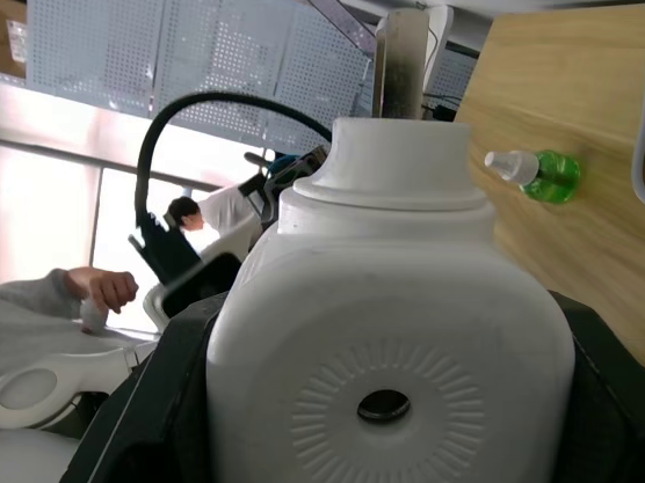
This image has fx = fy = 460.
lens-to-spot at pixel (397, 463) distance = 3 inches.
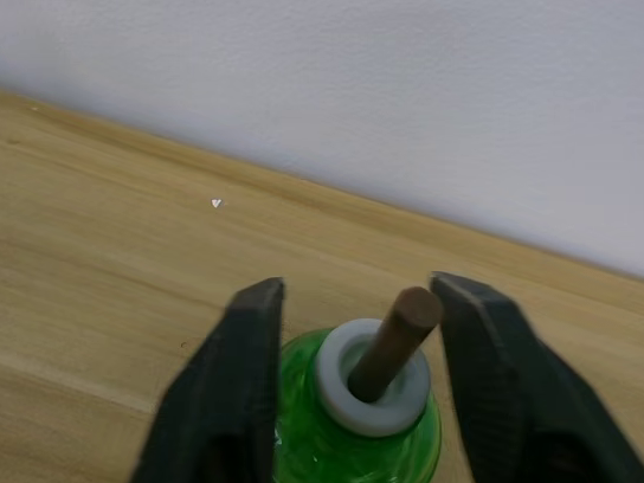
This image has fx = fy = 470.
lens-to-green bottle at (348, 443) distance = 3 inches.
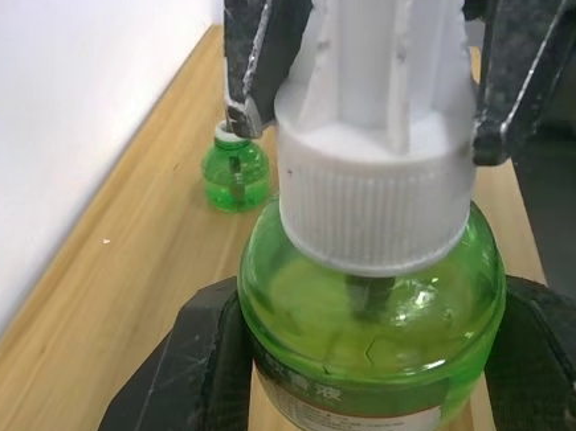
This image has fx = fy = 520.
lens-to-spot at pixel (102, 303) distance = 12 inches.
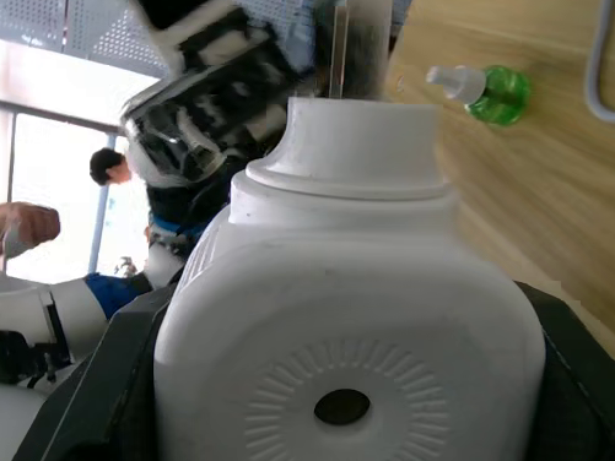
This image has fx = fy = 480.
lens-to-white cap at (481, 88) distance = 15 inches.
